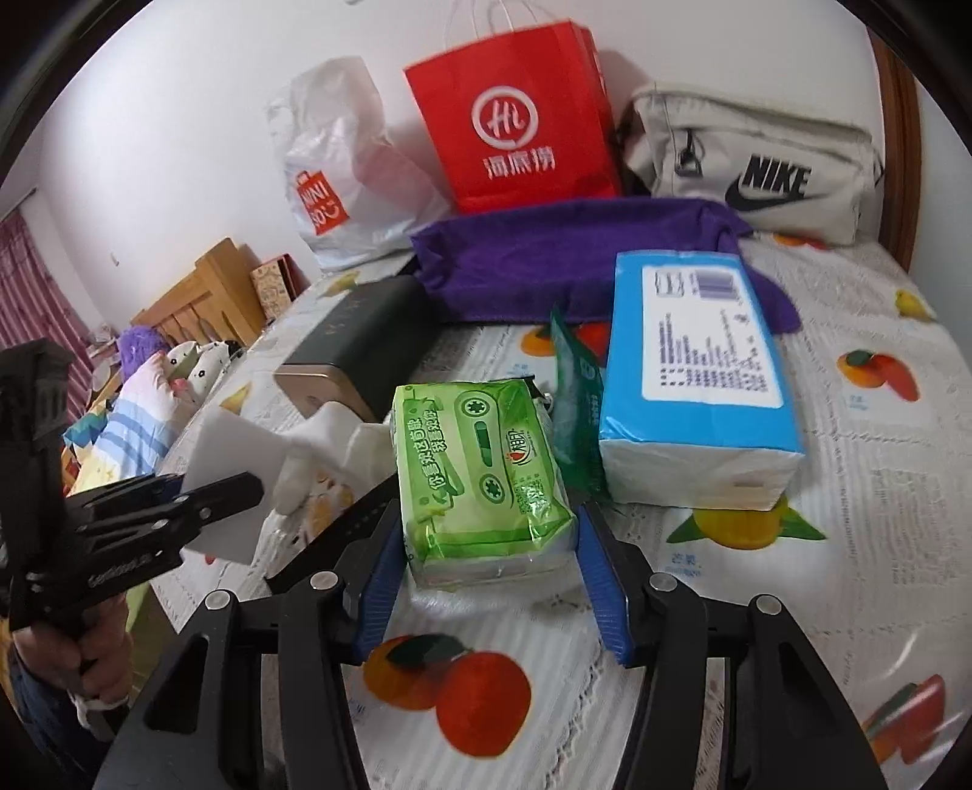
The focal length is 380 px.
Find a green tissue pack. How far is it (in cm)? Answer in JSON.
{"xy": [479, 474], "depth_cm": 11.6}
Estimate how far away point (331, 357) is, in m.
0.23
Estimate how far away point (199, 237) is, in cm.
79.9
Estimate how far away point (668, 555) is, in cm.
15.1
